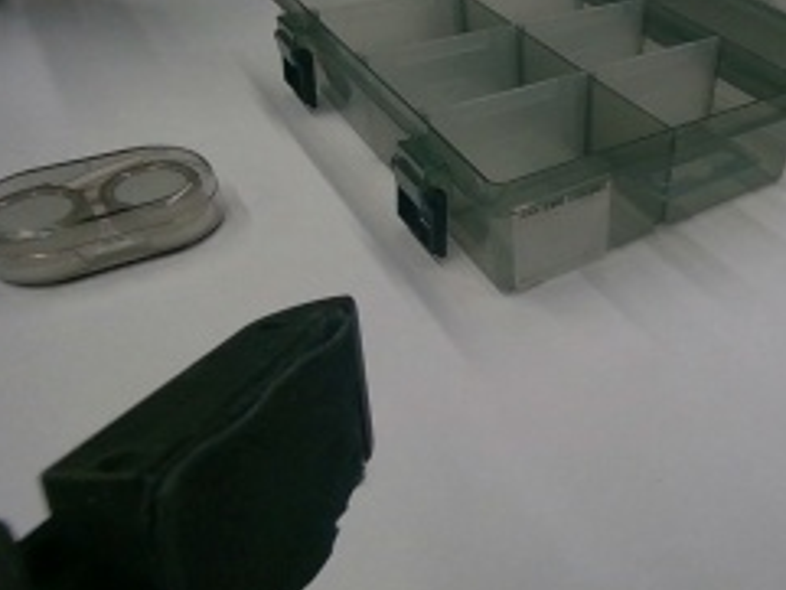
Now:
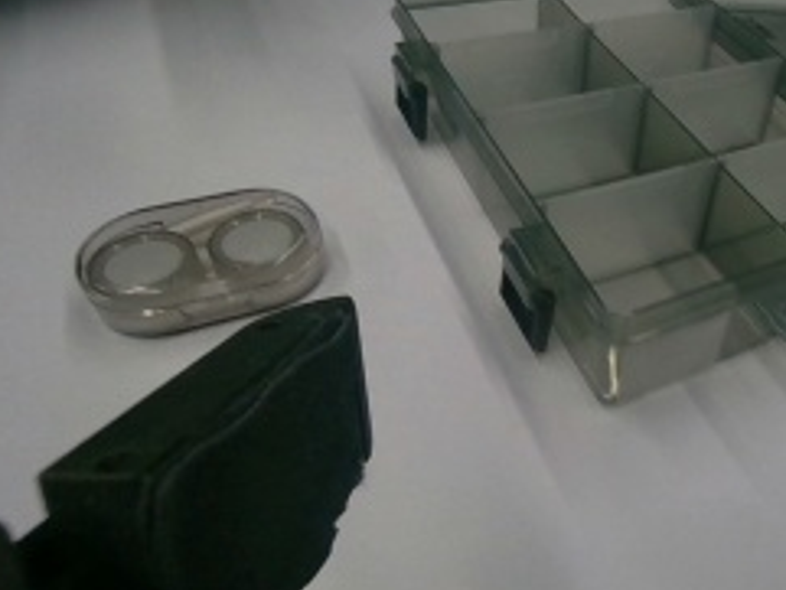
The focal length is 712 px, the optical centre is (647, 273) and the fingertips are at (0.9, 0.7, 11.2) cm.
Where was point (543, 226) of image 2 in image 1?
[428, 134]
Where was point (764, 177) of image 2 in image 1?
[634, 87]
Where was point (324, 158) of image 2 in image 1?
[216, 130]
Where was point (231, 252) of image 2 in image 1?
[123, 198]
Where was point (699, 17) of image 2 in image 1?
out of view
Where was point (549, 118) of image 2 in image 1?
[430, 57]
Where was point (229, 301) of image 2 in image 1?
[127, 244]
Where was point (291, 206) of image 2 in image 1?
[185, 159]
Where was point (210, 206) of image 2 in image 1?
[100, 164]
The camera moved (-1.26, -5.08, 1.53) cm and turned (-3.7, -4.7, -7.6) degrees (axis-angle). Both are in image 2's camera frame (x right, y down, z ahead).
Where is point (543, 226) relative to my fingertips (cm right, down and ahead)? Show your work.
In image 1: (428, 134)
Lens distortion: small
Without the rotation = (428, 134) rotated by (3.7, 4.7, 7.6) degrees = (510, 65)
Shift in y = 65 - 226 = -161 px
Pixels from centre = 65 - 273 = -208 px
Depth = (focal length * move down - pixels from centre * move ahead) / shift = (712 * (-5.08) - (-208) * 1.53) / (-161) = (-3616.96 - (-318.24)) / (-161) = -3298.72 / (-161) = 20.5 cm
Right of the camera = (x - centre x) * depth / focal length = (543 - 647) * 20.5 / 712 = -3.0 cm
Down from the camera = (y - centre y) * depth / focal length = (226 - 273) * 20.5 / 712 = -1.4 cm
From the fingertips = (right, down, depth) - fingertips = (-3.0, -1.4, 20.5) - (0.9, 0.7, 11.2) = (-3.9, -2.1, 9.3) cm
Between the fingers? no
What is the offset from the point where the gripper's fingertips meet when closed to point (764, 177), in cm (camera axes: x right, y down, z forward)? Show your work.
In image 1: (634, 87)
Lens distortion: small
Without the rotation = (634, 87) rotated by (3.7, 4.7, 7.6) degrees = (721, 40)
Shift in y = 40 - 177 = -137 px
Pixels from centre = 40 - 273 = -233 px
Depth = (focal length * move down - pixels from centre * move ahead) / shift = (712 * (-5.08) - (-233) * 1.53) / (-137) = (-3616.96 - (-356.49)) / (-137) = -3260.47 / (-137) = 23.8 cm
Right of the camera = (x - centre x) * depth / focal length = (764 - 647) * 23.8 / 712 = 3.9 cm
Down from the camera = (y - centre y) * depth / focal length = (177 - 273) * 23.8 / 712 = -3.2 cm
From the fingertips = (right, down, depth) - fingertips = (3.9, -3.2, 23.8) - (0.9, 0.7, 11.2) = (3.0, -3.9, 12.6) cm
Between the fingers? no
